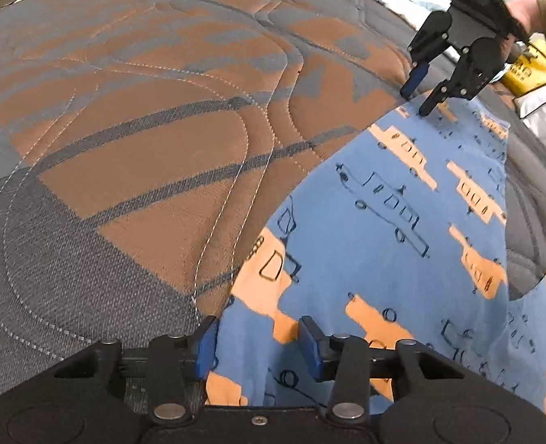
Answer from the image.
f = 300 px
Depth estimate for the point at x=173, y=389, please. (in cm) 6.4
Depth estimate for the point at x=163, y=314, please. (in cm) 15.9
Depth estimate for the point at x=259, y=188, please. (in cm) 22.2
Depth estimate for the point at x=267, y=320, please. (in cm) 16.9
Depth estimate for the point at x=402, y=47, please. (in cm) 50.5
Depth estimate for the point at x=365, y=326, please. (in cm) 18.1
